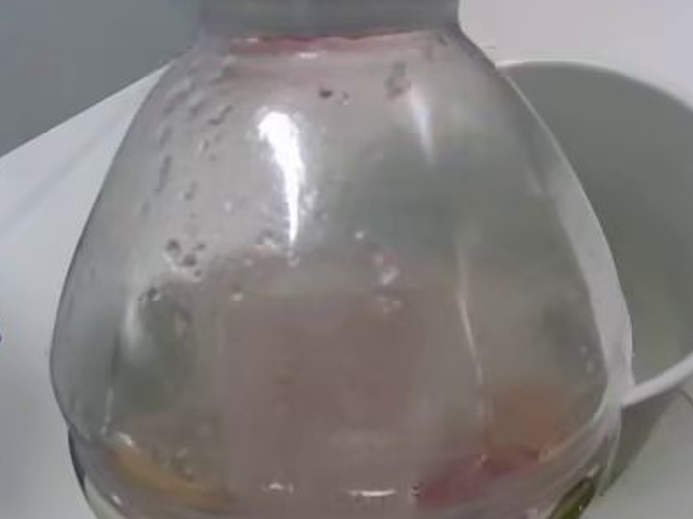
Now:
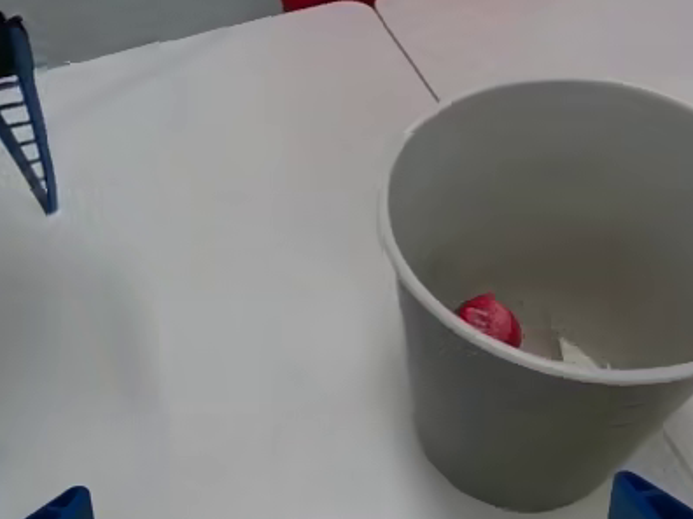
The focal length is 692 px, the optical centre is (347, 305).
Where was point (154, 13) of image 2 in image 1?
[107, 50]
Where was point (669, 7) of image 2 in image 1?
out of view
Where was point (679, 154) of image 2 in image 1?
[615, 117]
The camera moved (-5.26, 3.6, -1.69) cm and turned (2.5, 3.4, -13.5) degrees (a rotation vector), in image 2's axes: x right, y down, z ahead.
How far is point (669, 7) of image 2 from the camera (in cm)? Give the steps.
Match in image 1: out of view, so can't triangulate
Depth by eye ≈ 84.1 cm
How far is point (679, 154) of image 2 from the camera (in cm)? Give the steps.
Match in image 1: (615, 117)
Lens distortion: small
Corrected for the turn = (615, 117) rotated by (-2.5, -3.4, 13.5) degrees = (599, 213)
Parallax in x = 599 - 679 = -80 px
Pixels from centre = 599 - 347 = 252 px
Depth = (focal length · move right - pixels from centre · move ahead) / parallax = (692 · (-5.26) - 252 · (-1.69)) / (-80) = (-3639.92 - (-425.88)) / (-80) = -3214.04 / (-80) = 40.2 cm
